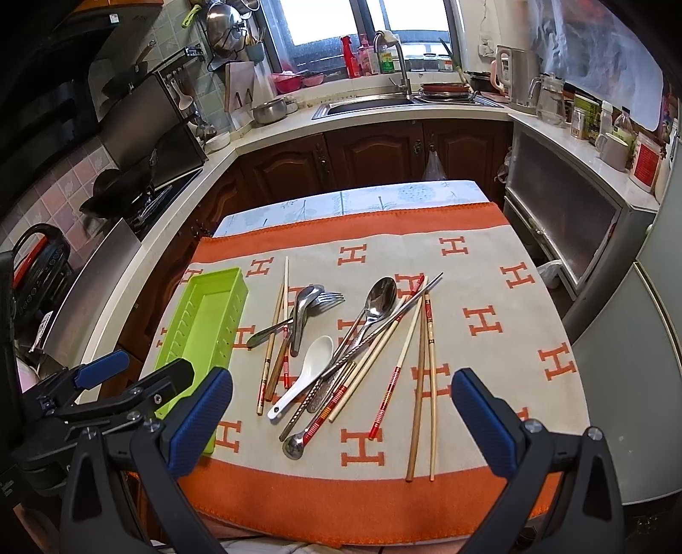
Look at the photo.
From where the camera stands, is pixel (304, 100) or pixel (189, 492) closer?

pixel (189, 492)

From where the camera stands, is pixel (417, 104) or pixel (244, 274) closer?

pixel (244, 274)

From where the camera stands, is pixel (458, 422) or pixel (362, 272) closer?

pixel (458, 422)

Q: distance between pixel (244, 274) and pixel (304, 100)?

118.1 centimeters

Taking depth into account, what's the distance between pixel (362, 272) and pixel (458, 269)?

15.1 centimeters

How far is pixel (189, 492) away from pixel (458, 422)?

34.9 centimeters

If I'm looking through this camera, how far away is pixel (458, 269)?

37.5 centimeters

